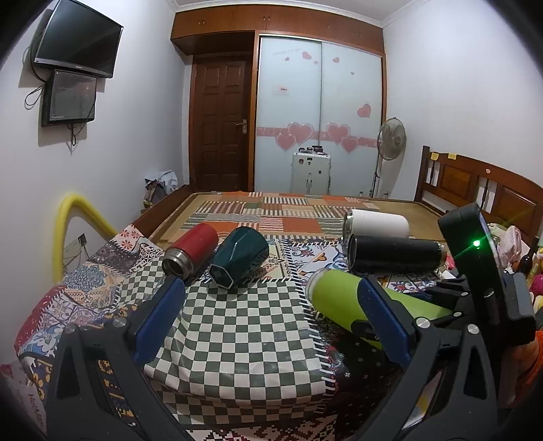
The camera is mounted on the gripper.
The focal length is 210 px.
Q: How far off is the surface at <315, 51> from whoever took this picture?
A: Approximately 1.686 m.
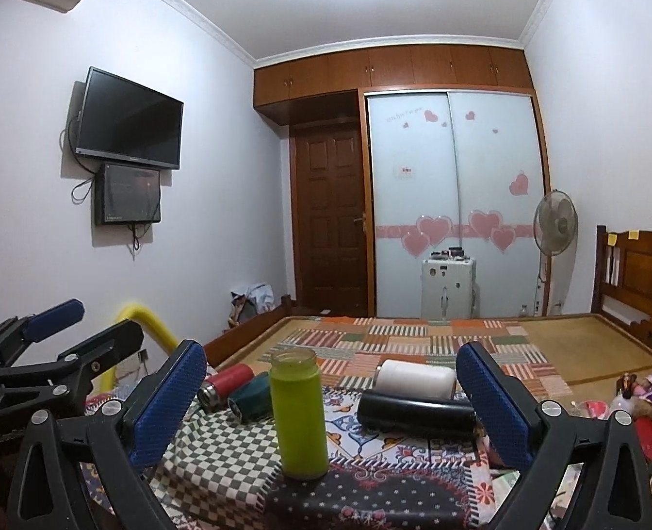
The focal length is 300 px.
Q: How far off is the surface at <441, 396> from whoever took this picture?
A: Approximately 0.416 m.
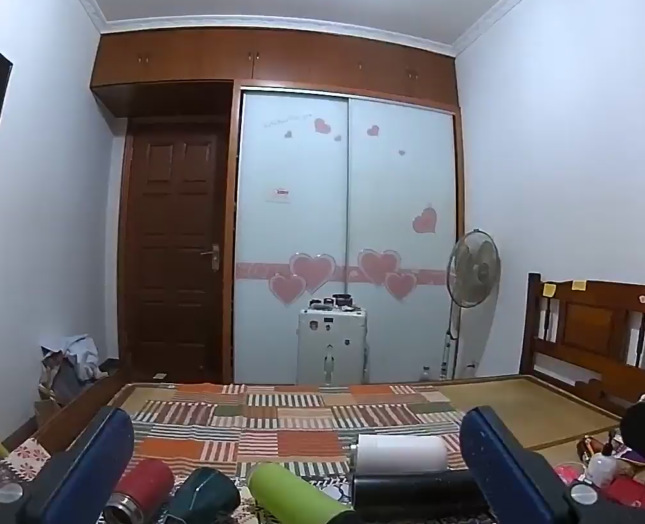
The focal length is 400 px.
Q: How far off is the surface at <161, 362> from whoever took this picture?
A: Approximately 2.765 m.
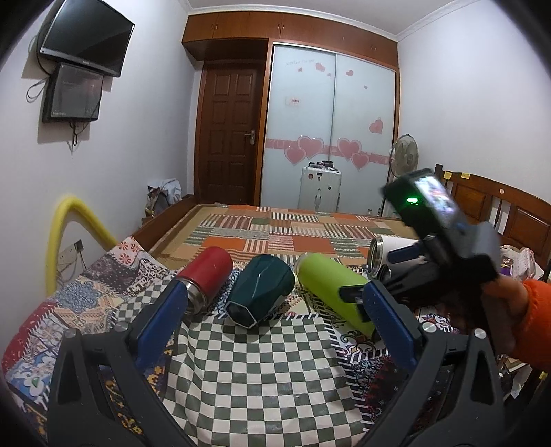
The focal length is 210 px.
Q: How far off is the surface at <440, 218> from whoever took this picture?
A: Approximately 0.108 m.
